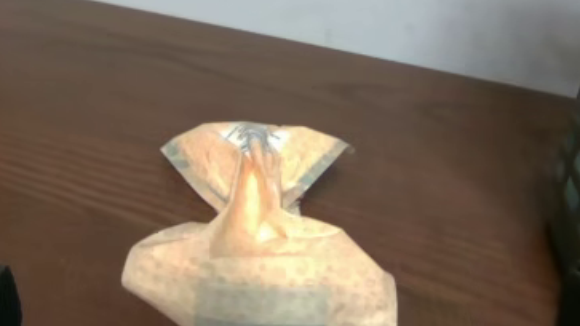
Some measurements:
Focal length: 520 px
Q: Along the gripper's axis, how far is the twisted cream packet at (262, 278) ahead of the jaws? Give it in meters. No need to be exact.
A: The twisted cream packet at (262, 278): 0.13 meters.
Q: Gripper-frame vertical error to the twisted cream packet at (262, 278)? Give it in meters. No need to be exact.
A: Move the gripper 0.12 meters down.
